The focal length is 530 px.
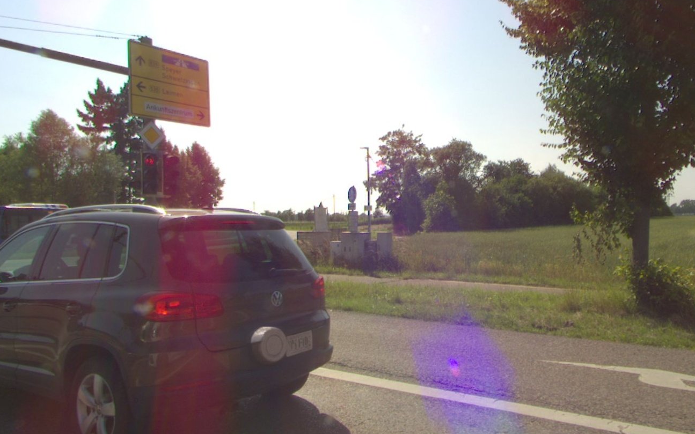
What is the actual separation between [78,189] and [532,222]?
45.6 metres

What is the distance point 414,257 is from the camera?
17.8 metres

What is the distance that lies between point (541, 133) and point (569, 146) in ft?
1.93

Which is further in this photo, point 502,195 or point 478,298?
point 502,195

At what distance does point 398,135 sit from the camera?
73181mm

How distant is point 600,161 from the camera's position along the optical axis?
8.74 meters

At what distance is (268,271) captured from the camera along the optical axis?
3.86 metres

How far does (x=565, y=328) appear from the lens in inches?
306

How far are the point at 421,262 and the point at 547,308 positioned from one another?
842 cm

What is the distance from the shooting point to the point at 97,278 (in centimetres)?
383

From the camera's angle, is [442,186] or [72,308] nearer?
[72,308]

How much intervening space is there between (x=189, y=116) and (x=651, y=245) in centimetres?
1334

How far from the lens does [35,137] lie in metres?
46.6

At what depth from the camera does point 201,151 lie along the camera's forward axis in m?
81.1

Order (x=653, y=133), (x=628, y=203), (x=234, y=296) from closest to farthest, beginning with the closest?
1. (x=234, y=296)
2. (x=653, y=133)
3. (x=628, y=203)

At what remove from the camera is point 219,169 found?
81768mm

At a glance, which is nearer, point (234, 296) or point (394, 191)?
point (234, 296)

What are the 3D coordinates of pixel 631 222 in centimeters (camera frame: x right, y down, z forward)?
(491, 9, 862)

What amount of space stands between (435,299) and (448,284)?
3.61m

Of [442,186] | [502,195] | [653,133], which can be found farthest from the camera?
[502,195]

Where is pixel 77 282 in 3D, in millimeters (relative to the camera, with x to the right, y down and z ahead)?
(-1873, 442, 3923)

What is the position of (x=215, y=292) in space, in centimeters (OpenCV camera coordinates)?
(-85, 48, 356)

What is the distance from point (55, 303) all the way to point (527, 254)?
18.0m
